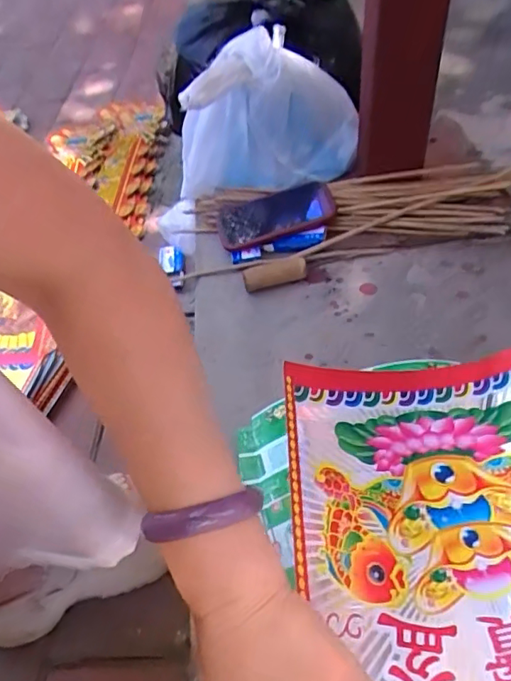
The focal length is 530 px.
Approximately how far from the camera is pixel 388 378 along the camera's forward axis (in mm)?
456

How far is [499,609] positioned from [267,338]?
362 mm

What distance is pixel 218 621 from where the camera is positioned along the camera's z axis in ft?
0.913

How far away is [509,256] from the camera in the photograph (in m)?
0.665

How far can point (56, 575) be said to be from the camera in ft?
1.565

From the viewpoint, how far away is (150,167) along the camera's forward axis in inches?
45.22

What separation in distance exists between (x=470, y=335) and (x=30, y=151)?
49.2 cm

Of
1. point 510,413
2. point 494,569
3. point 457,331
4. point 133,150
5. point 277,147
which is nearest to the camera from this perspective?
point 494,569

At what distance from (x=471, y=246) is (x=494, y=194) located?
9.1 cm

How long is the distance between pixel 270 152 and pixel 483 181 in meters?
0.304

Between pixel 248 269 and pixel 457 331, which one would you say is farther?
pixel 248 269

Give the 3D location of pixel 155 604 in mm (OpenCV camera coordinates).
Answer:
(-99, 263, 526)

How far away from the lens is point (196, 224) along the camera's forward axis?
800 mm

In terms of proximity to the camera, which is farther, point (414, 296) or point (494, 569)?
point (414, 296)

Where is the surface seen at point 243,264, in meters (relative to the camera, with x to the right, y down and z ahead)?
(-0.016, -0.103, 0.708)

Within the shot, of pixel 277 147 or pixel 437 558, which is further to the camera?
pixel 277 147

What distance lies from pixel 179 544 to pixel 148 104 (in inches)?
52.74

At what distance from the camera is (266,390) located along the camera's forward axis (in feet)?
1.835

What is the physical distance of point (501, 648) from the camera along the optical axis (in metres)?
0.327

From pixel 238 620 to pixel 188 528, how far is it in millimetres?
55

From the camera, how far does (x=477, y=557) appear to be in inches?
14.30

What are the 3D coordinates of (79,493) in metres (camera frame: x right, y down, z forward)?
(-0.101, 0.088, 0.302)

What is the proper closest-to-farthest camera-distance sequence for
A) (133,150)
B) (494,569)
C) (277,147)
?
1. (494,569)
2. (277,147)
3. (133,150)
